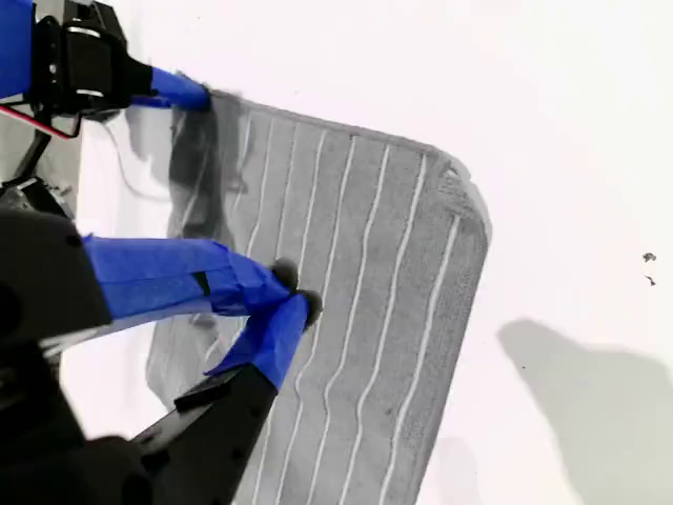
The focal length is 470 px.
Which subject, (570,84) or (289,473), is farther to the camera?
(289,473)

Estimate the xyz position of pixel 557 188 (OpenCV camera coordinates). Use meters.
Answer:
(0.089, -0.026, 0.195)

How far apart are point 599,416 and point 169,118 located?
0.393m

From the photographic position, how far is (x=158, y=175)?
0.444 metres

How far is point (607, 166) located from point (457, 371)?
4.31 inches

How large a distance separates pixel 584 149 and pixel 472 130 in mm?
49

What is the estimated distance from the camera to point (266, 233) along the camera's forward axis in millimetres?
324

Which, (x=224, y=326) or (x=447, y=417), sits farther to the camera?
(x=224, y=326)

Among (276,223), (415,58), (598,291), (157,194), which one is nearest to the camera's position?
(598,291)

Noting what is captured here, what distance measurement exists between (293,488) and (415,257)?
17.3 cm

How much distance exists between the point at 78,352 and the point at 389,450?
457mm

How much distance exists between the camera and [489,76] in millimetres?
214

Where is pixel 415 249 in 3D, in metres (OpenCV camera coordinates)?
(0.038, -0.001, 0.238)

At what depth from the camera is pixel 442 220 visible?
22.8cm

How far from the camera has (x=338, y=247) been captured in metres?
0.277

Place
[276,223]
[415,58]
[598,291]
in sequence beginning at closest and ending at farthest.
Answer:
[598,291] → [415,58] → [276,223]

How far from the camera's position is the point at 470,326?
0.221m

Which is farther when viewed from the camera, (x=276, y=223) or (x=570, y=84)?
(x=276, y=223)

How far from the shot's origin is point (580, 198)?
0.189m

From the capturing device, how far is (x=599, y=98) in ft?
0.605

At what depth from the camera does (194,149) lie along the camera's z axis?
392 millimetres

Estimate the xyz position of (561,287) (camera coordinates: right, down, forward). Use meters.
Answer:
(0.090, 0.015, 0.194)

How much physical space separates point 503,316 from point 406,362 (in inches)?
2.26
